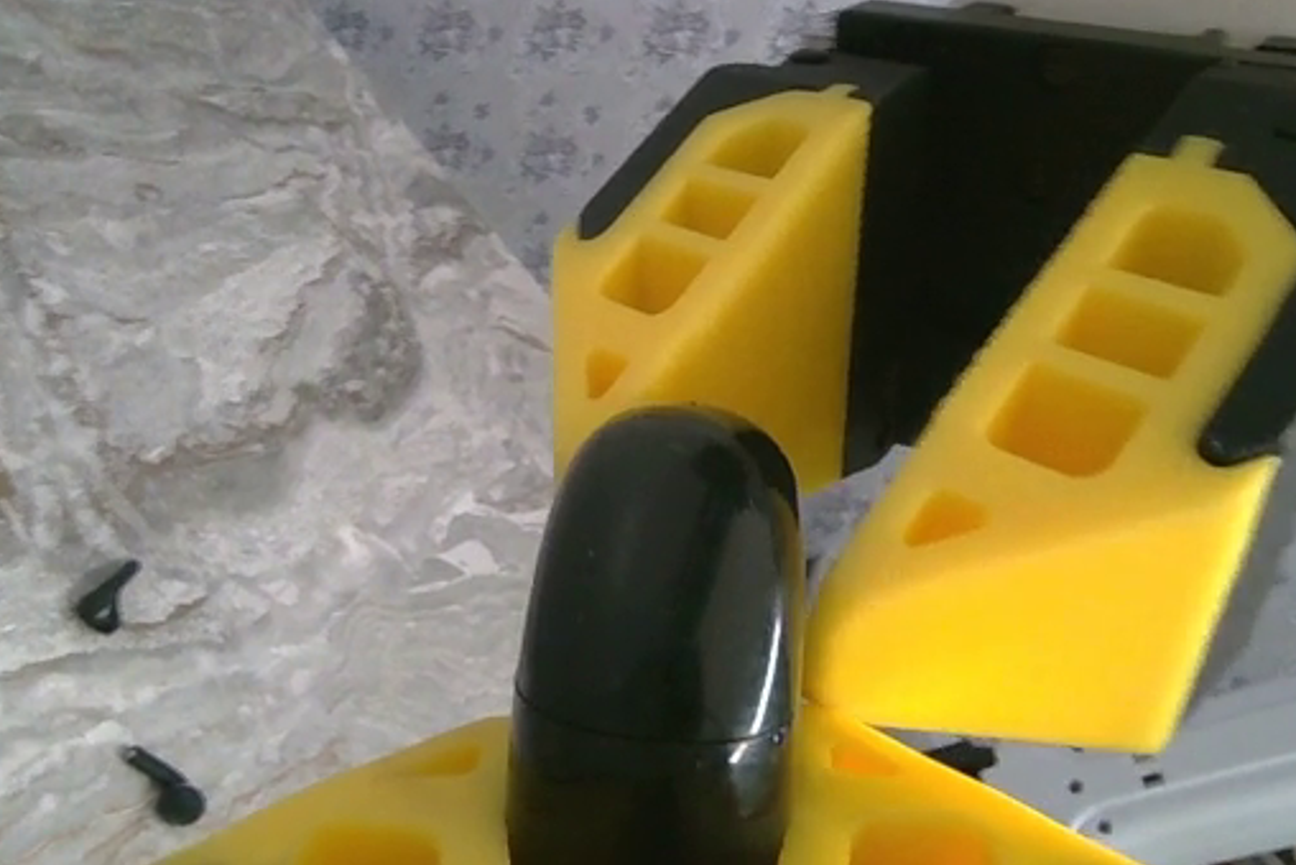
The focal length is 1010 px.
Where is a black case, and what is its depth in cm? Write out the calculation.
Pixel: (656, 731)
Endpoints: (515, 694), (795, 718)
Apparent span = sqrt((795 - 515)^2 + (718 - 694)^2) = 281 px
Real span: about 1.9 cm
Depth = focal length * real span / apparent span = 1010 * 1.9 / 281 = 6.8 cm
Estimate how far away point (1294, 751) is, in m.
0.369
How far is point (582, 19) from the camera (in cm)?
69.1
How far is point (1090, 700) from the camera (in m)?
0.090
